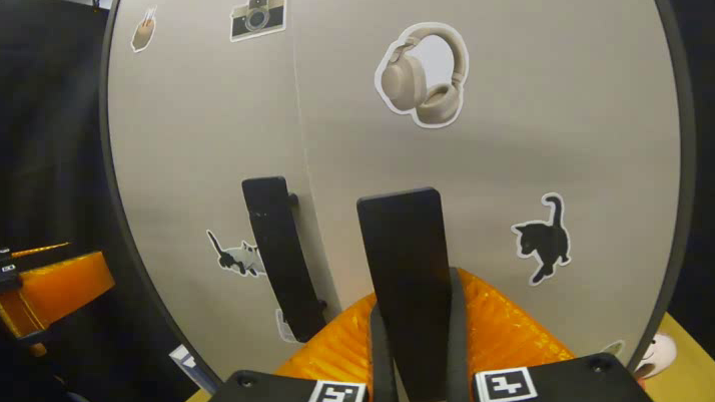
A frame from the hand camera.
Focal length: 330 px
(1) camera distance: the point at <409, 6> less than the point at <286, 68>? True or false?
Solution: true
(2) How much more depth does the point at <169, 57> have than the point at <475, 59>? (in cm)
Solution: 5.0 centimeters more distance.
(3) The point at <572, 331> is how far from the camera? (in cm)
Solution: The camera is 18.2 centimeters from the point at <572, 331>.
